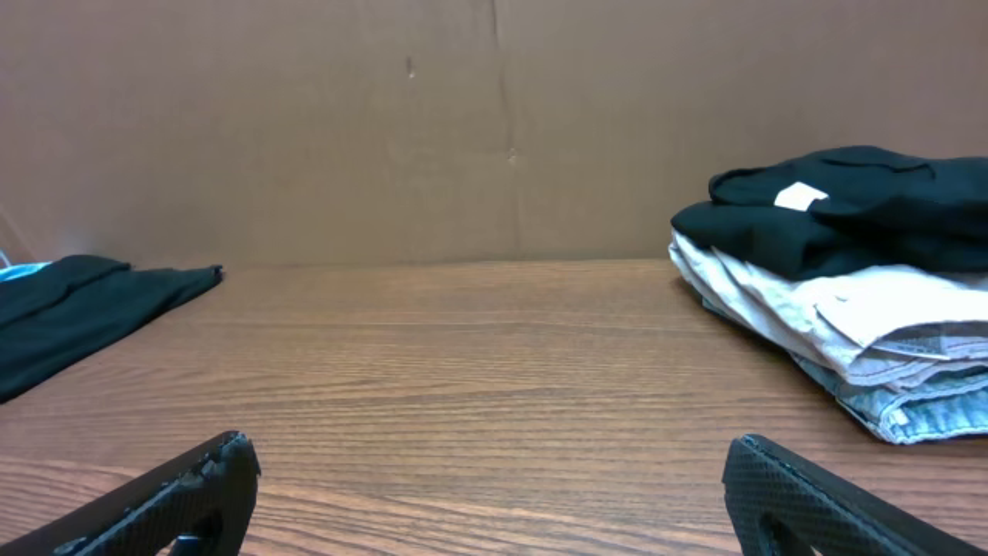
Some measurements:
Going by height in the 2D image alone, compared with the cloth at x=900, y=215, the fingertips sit lower.
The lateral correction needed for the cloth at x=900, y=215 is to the right.
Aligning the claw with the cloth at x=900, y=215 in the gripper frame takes 260 mm right and 25 mm down.
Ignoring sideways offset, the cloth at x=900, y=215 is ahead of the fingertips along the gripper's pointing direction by 232 mm.
